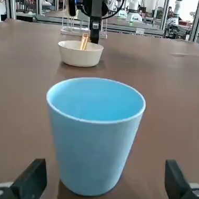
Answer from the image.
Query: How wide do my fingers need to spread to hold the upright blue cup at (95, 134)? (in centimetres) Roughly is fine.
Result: 6cm
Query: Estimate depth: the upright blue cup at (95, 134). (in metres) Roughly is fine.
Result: 0.13m
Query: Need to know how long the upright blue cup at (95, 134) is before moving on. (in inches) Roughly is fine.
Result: 4in
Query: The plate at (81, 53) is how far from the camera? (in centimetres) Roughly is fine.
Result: 50cm
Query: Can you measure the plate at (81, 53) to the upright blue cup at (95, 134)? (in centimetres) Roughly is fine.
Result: 39cm
